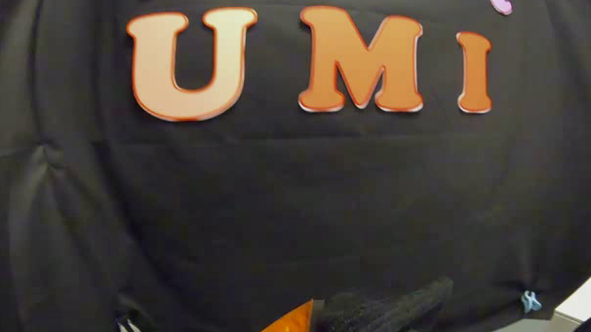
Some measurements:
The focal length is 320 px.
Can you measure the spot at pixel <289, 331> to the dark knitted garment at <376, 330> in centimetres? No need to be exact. 3 cm
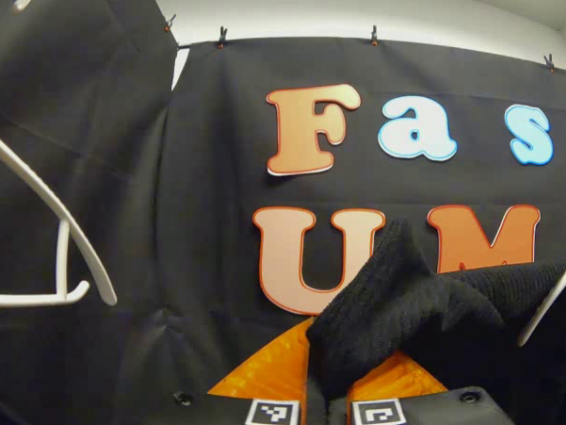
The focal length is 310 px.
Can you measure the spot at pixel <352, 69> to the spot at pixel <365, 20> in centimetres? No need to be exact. 65 cm
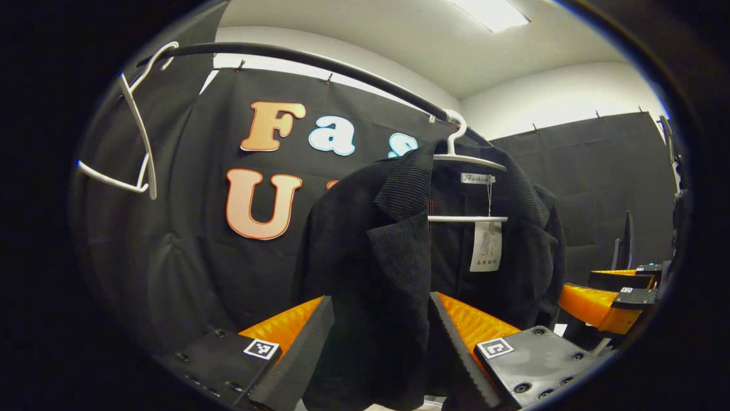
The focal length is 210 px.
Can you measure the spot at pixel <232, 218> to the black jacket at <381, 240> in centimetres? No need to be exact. 71 cm
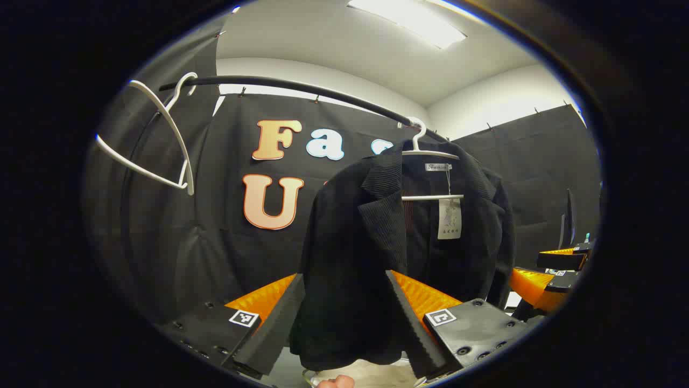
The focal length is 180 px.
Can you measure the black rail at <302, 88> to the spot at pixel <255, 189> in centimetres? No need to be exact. 69 cm
